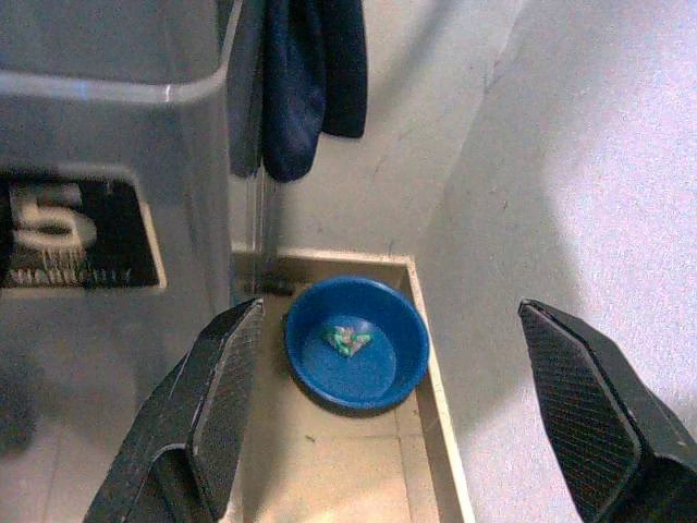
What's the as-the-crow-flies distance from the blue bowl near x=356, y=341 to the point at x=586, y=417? 81.2 centimeters
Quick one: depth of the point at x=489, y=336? 58.4 centimeters
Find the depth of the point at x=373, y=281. 86.6 centimeters
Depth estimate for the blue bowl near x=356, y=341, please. 88.0 centimeters
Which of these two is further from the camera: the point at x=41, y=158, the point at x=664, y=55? The point at x=664, y=55
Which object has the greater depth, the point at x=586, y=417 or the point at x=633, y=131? The point at x=633, y=131
